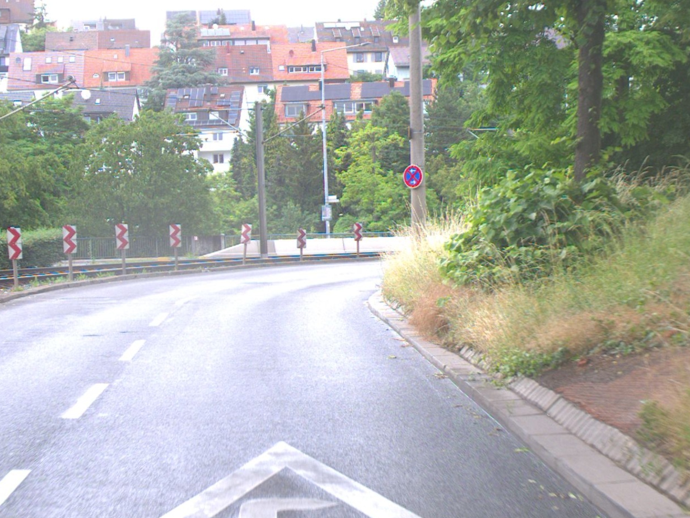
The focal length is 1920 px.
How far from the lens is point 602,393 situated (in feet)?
45.9

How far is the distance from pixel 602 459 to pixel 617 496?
4.61 feet

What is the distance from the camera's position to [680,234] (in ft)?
66.4

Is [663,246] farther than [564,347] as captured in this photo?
Yes

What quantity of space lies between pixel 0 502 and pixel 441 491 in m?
2.54

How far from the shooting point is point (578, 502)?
429 inches

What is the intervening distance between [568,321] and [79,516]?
23.9 ft

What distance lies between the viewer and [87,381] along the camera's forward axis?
729 inches

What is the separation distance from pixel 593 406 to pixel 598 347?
6.17ft

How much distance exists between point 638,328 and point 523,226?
5.45 metres

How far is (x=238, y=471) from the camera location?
12079 mm

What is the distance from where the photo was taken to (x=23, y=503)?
10.5 metres

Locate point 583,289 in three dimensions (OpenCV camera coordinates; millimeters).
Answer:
(2115, 270, 17095)

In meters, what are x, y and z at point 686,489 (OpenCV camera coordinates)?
(1.75, 1.17, 9.93)

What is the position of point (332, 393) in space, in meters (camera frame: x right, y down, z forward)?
(-0.11, 1.20, 17.31)

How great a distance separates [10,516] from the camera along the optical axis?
399 inches

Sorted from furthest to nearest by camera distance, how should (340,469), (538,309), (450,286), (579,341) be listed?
(450,286), (538,309), (579,341), (340,469)

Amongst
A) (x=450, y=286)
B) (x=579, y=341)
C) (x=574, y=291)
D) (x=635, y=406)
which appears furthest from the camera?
(x=450, y=286)

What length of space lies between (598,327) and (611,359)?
1.30 ft

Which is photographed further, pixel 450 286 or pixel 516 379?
pixel 450 286

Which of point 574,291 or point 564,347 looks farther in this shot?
point 574,291

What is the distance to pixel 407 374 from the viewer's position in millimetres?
19404

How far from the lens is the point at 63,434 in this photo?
13.9 meters
